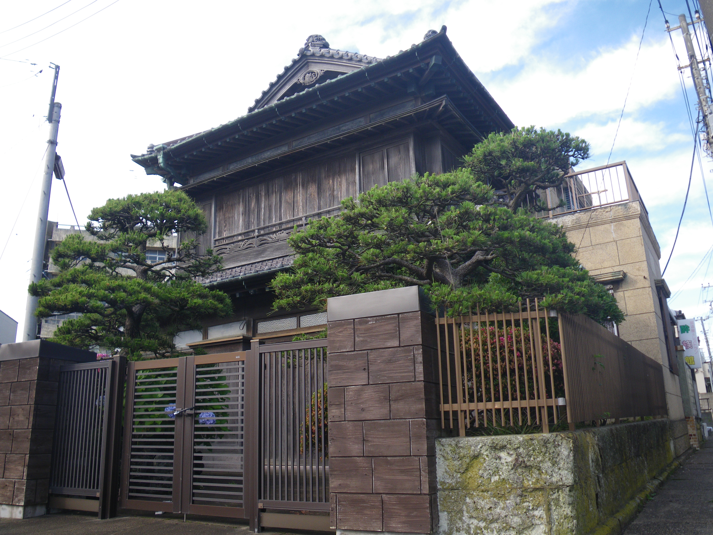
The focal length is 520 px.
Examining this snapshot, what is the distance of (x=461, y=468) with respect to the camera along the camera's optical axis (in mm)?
4465

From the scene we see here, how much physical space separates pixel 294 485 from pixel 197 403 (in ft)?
5.65

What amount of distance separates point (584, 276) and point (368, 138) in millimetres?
5790

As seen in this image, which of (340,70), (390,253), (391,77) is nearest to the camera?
(390,253)

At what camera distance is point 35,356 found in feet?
23.7

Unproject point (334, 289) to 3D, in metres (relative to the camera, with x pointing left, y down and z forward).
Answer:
(0.29, 0.30, 7.12)

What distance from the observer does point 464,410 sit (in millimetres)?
4762

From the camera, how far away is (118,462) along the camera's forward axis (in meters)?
6.73

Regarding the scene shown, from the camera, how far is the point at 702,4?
4211mm

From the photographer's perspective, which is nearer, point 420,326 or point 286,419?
point 420,326

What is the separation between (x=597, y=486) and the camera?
5.02m

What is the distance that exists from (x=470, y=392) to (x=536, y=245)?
2748mm

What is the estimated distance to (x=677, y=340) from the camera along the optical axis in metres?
15.8

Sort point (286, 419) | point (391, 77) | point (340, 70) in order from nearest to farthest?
point (286, 419) → point (391, 77) → point (340, 70)

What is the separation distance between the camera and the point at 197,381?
254 inches

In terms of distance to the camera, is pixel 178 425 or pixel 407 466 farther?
pixel 178 425

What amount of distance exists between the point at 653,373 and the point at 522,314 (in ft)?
27.0

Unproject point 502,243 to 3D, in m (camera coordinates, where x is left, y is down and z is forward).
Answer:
(-1.89, -0.31, 6.79)

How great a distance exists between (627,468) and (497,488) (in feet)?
10.9

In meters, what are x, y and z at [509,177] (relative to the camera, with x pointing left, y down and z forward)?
(-2.68, -1.58, 9.21)

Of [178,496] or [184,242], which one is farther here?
[184,242]

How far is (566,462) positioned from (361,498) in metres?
1.74

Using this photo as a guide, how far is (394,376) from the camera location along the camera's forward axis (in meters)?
4.67
